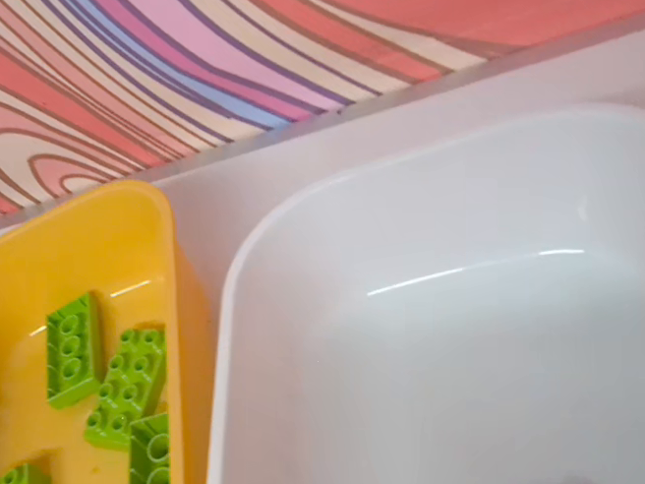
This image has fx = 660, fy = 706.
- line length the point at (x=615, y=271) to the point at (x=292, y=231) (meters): 0.125
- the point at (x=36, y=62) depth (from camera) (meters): 0.434
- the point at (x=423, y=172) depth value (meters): 0.285
